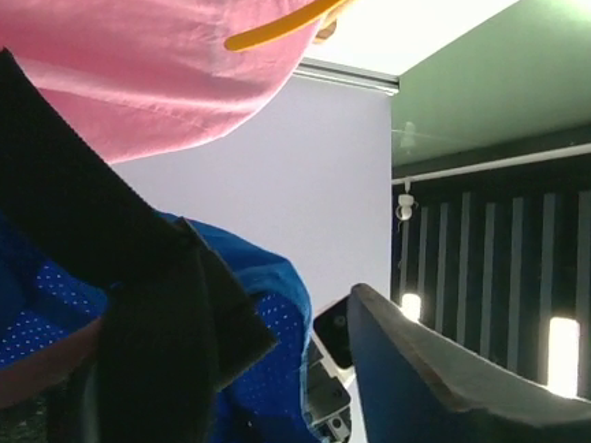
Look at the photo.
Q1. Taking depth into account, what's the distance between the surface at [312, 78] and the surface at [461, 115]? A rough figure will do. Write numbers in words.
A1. one hundred seventeen centimetres

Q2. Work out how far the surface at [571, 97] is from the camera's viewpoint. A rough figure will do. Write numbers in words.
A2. one hundred seventy-seven centimetres

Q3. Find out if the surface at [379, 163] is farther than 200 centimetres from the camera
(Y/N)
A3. N

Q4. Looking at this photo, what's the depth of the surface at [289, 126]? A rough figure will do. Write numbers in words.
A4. ninety-nine centimetres

